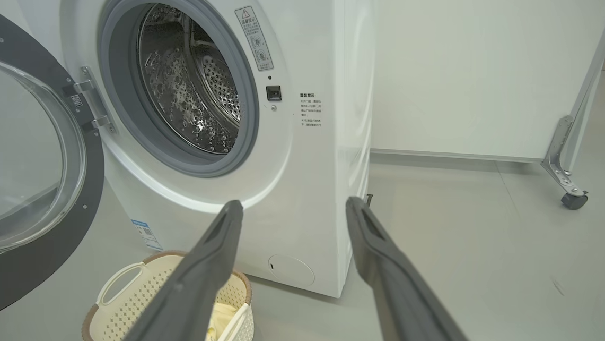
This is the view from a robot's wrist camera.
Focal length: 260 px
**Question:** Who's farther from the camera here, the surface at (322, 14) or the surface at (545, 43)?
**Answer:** The surface at (545, 43)

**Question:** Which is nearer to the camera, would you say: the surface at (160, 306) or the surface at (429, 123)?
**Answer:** The surface at (160, 306)

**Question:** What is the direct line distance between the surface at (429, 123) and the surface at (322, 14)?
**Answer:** Roughly 78 centimetres

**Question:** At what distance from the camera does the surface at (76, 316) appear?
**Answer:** Roughly 60 centimetres

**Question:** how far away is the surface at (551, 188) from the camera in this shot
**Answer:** Roughly 87 centimetres

